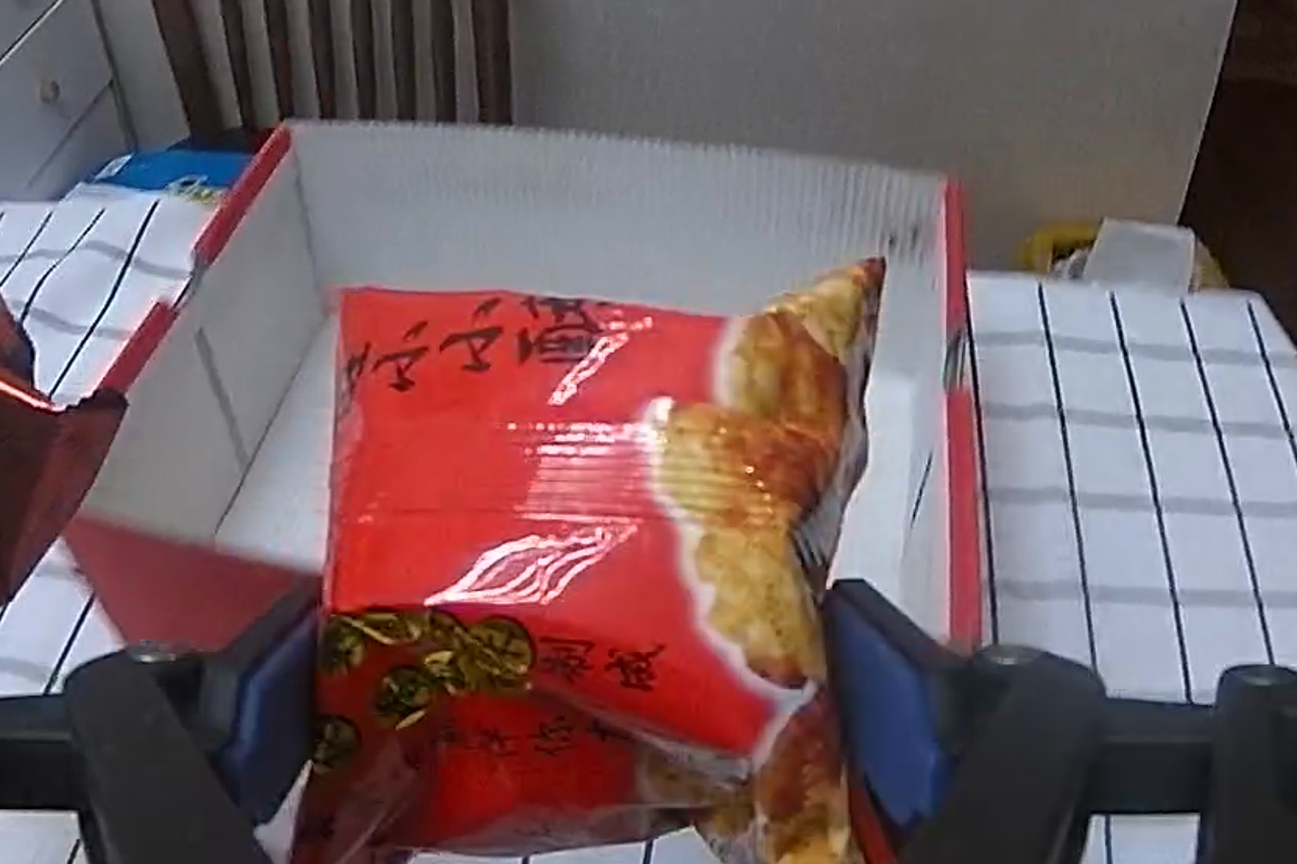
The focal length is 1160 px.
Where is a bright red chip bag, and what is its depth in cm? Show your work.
Position in the image: (583, 509)
Edges: (325, 584), (818, 599)
Span in the image = sqrt((818 - 325)**2 + (599 - 584)**2) = 493 px
Actual span ~ 5.2 cm
Distance from the camera = focal length * actual span / span in the image = 1160 * 5.2 / 493 = 12.2 cm
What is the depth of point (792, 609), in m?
0.12
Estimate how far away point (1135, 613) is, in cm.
39.8
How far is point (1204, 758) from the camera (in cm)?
7.8
